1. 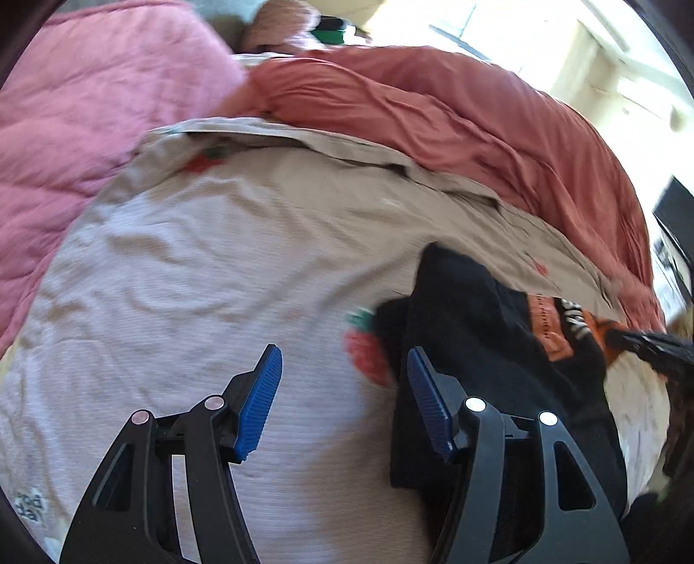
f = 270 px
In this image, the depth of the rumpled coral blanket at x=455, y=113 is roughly 451 mm.
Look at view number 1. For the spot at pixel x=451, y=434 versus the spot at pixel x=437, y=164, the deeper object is the spot at pixel x=437, y=164.
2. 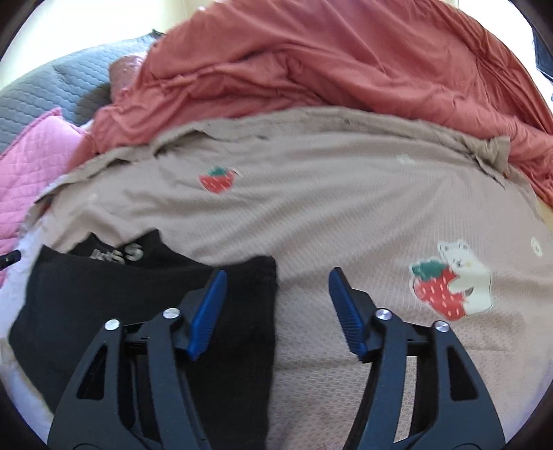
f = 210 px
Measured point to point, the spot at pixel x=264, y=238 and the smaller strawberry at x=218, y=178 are 117 mm apart.
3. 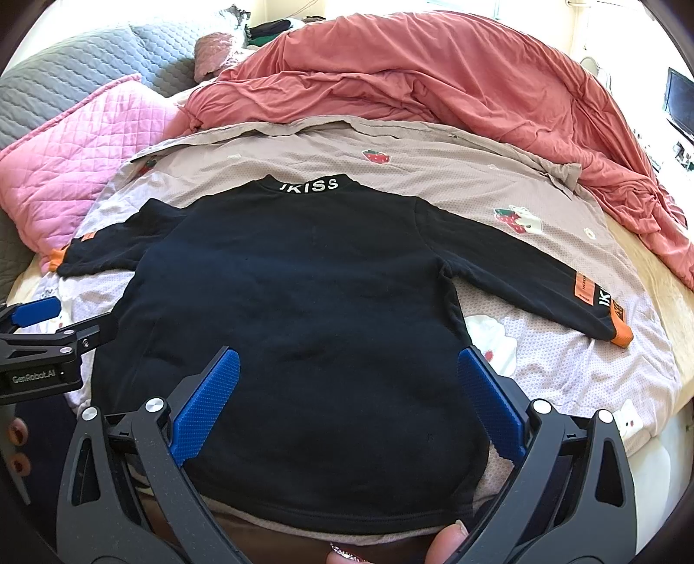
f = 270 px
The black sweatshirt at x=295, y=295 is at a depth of 281 mm.
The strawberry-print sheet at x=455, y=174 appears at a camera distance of 474 mm.
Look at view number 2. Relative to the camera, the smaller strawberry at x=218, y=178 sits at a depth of 271 mm.
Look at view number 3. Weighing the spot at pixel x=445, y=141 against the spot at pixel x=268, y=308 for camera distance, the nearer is the spot at pixel x=268, y=308.
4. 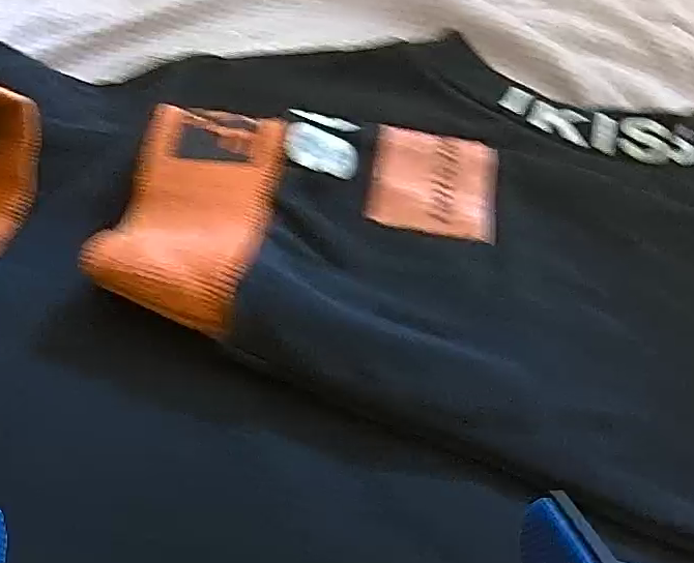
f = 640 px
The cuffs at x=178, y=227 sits 201 mm from the camera.
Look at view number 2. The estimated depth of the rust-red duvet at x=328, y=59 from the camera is 314 mm.
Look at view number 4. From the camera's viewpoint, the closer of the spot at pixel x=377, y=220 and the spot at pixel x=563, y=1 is the spot at pixel x=377, y=220.
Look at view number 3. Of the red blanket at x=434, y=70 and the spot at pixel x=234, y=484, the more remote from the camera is the red blanket at x=434, y=70.
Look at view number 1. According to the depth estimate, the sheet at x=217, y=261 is 207 mm from the camera.
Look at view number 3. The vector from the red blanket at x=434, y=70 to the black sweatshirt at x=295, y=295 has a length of 680 mm.
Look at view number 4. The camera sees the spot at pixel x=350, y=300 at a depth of 191 mm.
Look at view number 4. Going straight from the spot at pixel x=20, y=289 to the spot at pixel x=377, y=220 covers 124 mm.
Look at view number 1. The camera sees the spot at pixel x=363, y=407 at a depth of 171 mm.
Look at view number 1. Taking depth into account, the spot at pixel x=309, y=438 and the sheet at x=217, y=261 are 157 mm apart.
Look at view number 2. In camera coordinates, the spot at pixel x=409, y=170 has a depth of 257 mm.
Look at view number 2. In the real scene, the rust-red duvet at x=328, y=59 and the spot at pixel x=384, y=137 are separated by 192 mm, point to point.
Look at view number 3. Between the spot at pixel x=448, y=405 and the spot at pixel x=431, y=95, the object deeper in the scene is the spot at pixel x=431, y=95.
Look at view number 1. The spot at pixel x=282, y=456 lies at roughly 131 mm from the camera.
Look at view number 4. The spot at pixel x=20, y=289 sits 192 mm from the camera.
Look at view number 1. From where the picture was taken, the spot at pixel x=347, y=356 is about 196 mm away.
